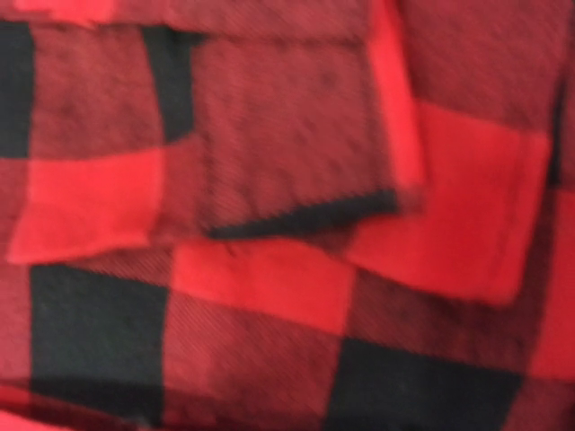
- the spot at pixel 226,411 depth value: 0.102 metres
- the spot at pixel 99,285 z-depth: 0.105 metres
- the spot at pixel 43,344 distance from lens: 0.110 metres
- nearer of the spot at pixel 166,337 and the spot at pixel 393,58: the spot at pixel 393,58
